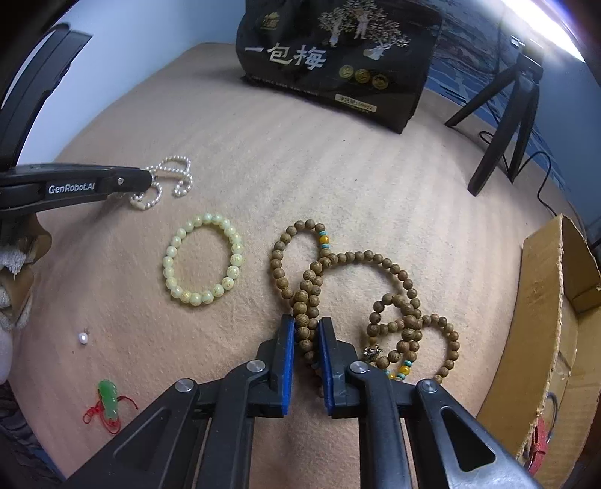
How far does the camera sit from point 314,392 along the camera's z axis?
0.111 meters

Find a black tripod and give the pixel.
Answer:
(503, 124)

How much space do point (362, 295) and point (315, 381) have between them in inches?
2.23

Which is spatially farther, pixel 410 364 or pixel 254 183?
pixel 254 183

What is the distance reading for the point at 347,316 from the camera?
0.423ft

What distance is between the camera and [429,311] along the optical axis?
0.131 meters

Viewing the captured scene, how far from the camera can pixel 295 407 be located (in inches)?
4.22

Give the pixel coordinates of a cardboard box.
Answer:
(552, 324)

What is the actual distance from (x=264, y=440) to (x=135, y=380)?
9.0 cm

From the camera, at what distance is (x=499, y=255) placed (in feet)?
0.496

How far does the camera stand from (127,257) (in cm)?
13.8

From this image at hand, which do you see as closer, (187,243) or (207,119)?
(187,243)

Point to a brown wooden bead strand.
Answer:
[361, 297]

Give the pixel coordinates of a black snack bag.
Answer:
(334, 60)

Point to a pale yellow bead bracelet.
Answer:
(203, 260)

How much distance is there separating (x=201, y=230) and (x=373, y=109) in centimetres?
20.3

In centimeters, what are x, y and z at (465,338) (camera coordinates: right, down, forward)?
(11.1, 5.2, 12.3)

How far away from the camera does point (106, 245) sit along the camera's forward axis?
141 millimetres

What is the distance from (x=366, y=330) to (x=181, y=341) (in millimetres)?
109

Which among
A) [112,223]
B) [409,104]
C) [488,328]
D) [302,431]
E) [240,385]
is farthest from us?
[409,104]

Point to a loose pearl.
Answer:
(83, 337)

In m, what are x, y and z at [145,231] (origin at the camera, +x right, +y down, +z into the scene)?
(-0.120, -0.024, 0.147)

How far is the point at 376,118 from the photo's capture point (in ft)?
0.666
